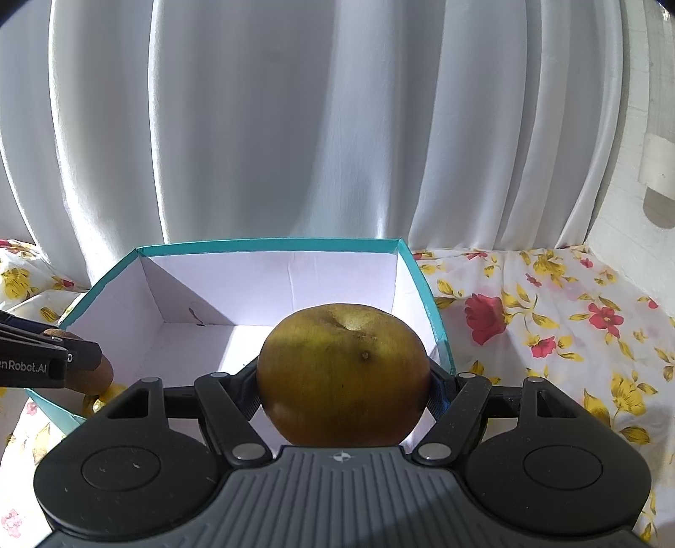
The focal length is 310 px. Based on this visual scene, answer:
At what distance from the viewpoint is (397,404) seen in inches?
3.66

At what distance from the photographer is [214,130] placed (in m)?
0.309

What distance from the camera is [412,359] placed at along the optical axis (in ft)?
0.327

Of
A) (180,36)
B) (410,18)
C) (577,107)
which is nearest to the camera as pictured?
(180,36)

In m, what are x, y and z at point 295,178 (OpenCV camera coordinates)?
(-0.058, -0.133, 0.376)

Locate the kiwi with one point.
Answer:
(91,373)

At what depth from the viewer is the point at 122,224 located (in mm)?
346

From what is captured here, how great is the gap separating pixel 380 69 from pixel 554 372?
14.98 inches

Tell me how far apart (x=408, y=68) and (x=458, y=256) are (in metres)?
0.278

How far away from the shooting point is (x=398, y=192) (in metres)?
0.400

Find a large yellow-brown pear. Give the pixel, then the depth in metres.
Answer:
(344, 371), 0.092 metres

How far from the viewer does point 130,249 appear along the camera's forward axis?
1.210ft

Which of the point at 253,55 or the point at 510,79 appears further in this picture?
the point at 510,79

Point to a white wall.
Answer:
[633,211]

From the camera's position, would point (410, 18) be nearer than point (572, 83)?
Yes

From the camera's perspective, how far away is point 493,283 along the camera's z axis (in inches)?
15.61

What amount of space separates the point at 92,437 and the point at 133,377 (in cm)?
28.8

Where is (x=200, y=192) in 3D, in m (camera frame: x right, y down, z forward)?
(-0.174, -0.112, 0.349)

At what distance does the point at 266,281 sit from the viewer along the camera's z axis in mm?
307

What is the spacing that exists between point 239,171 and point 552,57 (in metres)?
0.455
